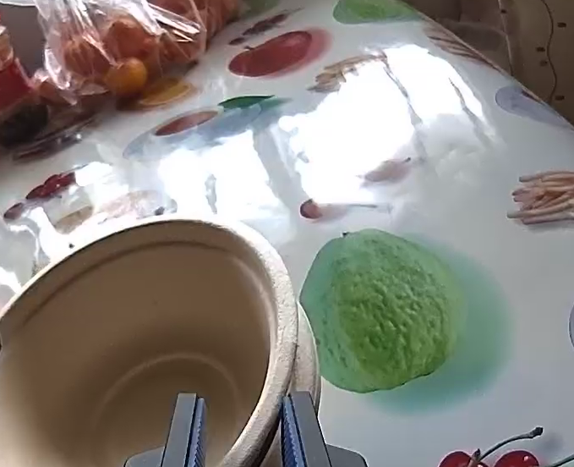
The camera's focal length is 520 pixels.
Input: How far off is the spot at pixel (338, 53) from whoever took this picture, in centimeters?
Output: 41.5 centimeters
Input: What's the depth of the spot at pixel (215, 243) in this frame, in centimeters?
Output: 18.2 centimeters
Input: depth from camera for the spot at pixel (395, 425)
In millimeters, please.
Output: 180 millimeters
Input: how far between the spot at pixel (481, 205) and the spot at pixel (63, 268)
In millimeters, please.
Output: 196 millimeters
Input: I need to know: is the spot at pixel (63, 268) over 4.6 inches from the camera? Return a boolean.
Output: True
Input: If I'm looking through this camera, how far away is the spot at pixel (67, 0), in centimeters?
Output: 45.5 centimeters
